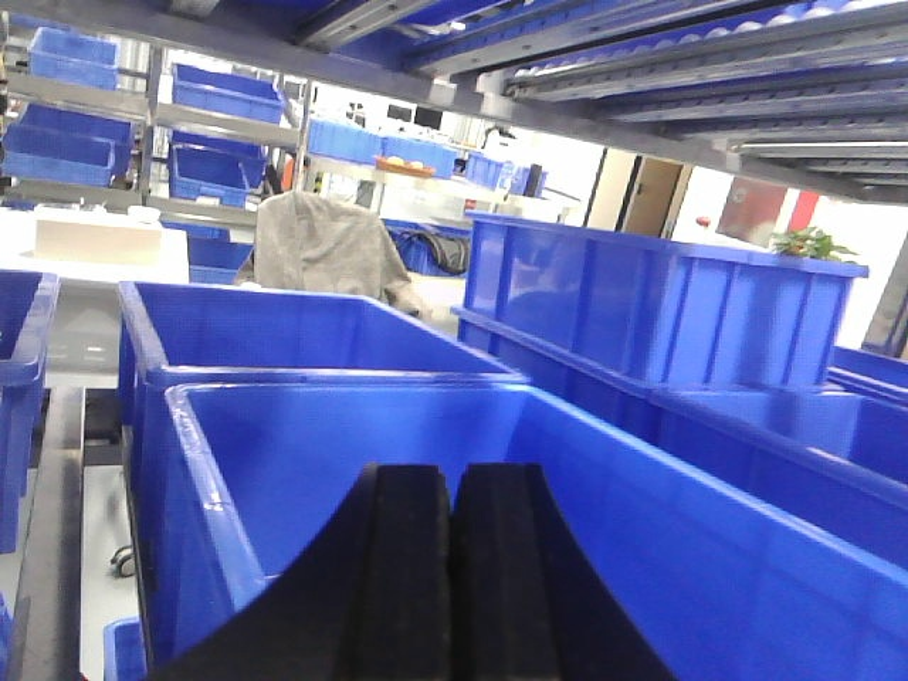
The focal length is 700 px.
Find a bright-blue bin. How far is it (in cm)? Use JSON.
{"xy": [660, 311], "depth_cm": 78.2}
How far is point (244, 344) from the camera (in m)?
0.938
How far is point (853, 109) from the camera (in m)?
0.823
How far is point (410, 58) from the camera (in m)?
0.942
